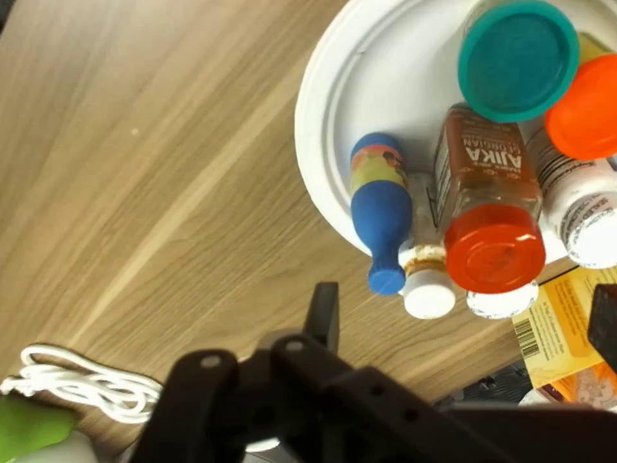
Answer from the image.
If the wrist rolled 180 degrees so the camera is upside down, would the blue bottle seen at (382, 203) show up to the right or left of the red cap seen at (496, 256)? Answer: right
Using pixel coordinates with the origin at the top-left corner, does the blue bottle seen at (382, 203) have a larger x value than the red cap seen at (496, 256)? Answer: no
